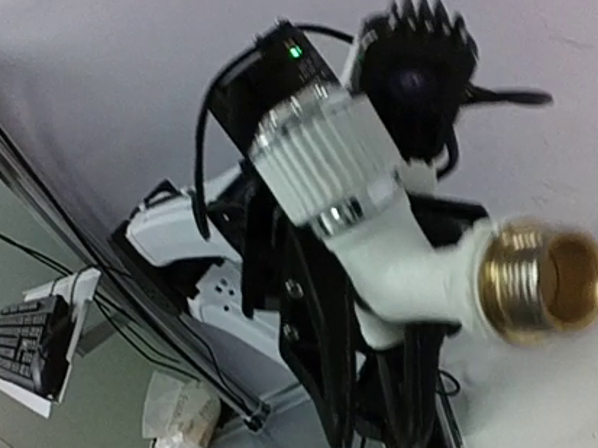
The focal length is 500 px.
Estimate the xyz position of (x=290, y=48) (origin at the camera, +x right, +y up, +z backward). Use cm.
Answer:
(-0.5, 8.8, -24.0)

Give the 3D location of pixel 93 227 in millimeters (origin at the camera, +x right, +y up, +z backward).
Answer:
(-272, -1, -625)

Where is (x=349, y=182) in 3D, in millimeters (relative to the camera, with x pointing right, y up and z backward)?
(13, 11, -128)

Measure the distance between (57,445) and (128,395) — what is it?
384 mm

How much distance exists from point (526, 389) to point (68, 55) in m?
0.680

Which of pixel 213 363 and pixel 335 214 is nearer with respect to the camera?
pixel 335 214

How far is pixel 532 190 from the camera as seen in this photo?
2.052 ft

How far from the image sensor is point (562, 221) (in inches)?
25.36

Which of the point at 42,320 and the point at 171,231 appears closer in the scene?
the point at 171,231

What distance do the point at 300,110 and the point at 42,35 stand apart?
21.09 inches

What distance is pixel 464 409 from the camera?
57.3 cm

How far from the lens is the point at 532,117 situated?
22.86 inches

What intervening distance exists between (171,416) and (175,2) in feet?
2.069

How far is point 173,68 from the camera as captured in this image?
21.62 inches

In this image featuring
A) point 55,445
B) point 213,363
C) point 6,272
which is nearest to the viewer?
point 213,363

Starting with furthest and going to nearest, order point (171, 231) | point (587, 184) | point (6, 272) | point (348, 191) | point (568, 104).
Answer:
point (6, 272), point (587, 184), point (568, 104), point (171, 231), point (348, 191)

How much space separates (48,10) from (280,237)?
50.6 centimetres

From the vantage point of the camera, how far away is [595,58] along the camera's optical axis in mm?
542

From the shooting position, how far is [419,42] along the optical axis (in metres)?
0.132

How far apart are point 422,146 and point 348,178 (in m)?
0.046

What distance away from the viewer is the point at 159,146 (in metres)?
0.590

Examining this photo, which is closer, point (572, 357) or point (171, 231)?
point (171, 231)

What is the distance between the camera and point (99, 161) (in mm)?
596
